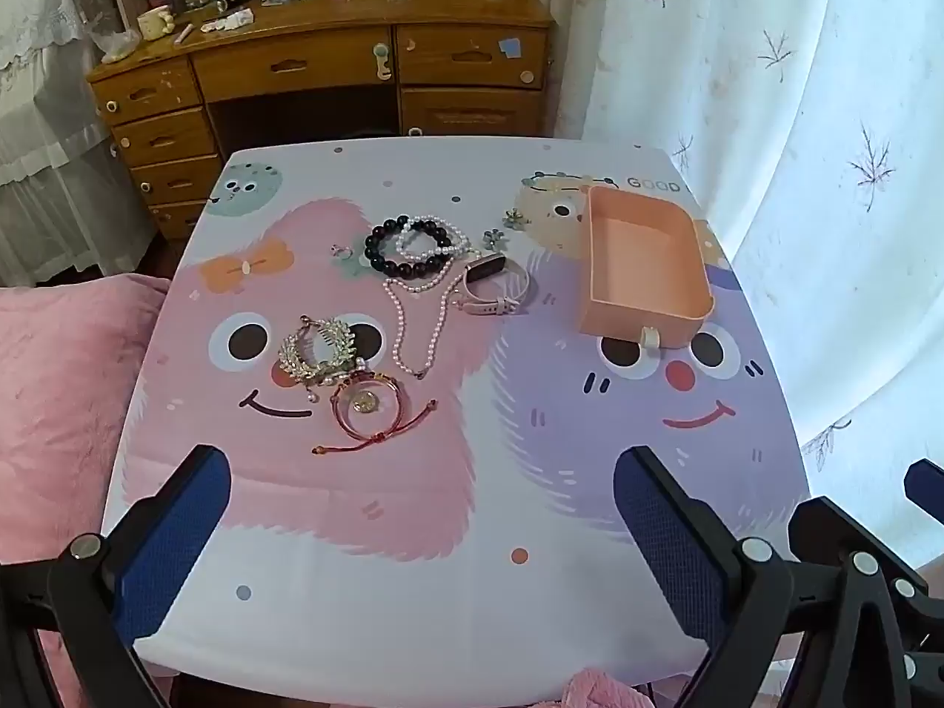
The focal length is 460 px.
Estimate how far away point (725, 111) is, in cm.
40.9
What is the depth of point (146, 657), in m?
0.250
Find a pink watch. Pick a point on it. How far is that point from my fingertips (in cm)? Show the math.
Where the fingertips would meet: pixel (416, 440), depth ≈ 13.1 cm
Pink watch: pixel (491, 265), depth ≈ 44.9 cm
Forward = object depth − fingertip depth = 44.9 − 13.1 = 31.8 cm
Right of the fingertips ≈ 7.4 cm
Down from the fingertips ≈ -9.1 cm
Straight-line distance = √(forward² + right² + down²) = √(31.8² + 7.4² + (-9.1)²) = 33.9 cm
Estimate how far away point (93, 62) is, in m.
0.907
